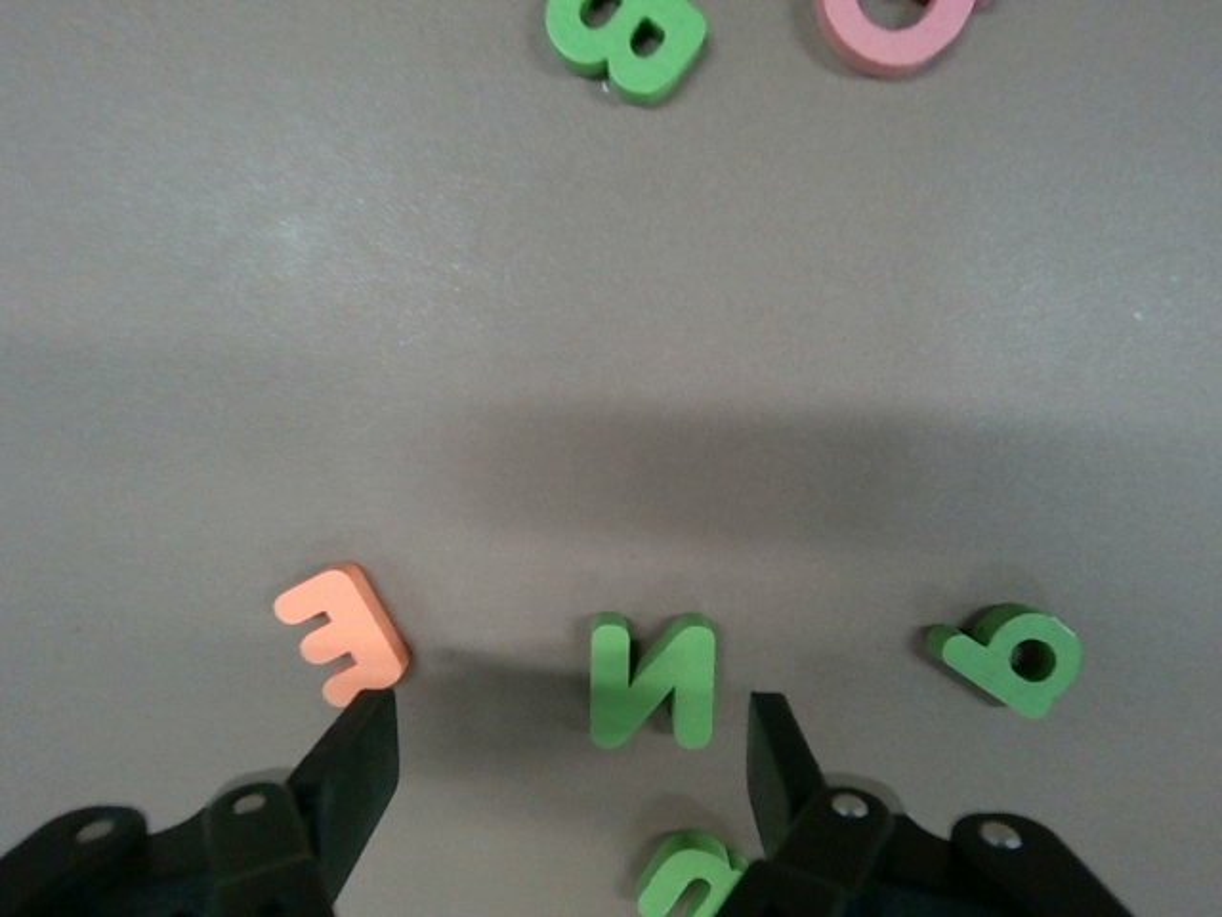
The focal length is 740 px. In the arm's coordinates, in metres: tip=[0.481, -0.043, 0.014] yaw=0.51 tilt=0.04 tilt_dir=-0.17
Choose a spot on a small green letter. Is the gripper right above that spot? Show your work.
Small green letter: pixel (676, 667)
Where the gripper would land: (573, 703)
Gap right in the picture ≈ 0.025 m
Gap up in the picture ≈ 0.011 m
Picture right, in the arm's axes = (cos(yaw), sin(yaw)) = (cos(0.51), sin(0.51)) = (0.873, 0.488)
Picture up, in the arm's axes = (-sin(yaw), cos(yaw)) = (-0.488, 0.873)
Move = gap right × picture right + gap up × picture up = 0.025 × (0.873, 0.488) + 0.011 × (-0.488, 0.873) = (0.016, 0.022) m
New position = tip + move = (0.481, -0.043) + (0.016, 0.022) = (0.497, -0.021) m
Length of the move = √(0.016² + 0.022²) = 0.027 m
Lined up (within 0.02 m)? 0.027 ≥ 0.02, so no
